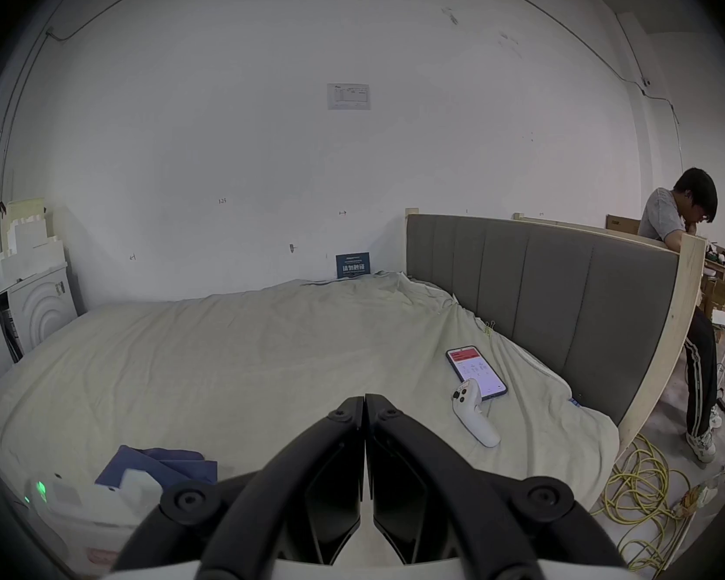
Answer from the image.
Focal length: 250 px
point 573,399 ↔ point 329,133 distance (mm) ... 1360
point 208,310 ↔ point 336,133 distance (mm) ... 1017
point 333,180 ↔ point 217,313 distance (mm) ... 816
point 217,313 observed depth (mm) ... 865
point 329,133 z-depth (mm) ... 1078
point 336,133 z-depth (mm) ... 1084
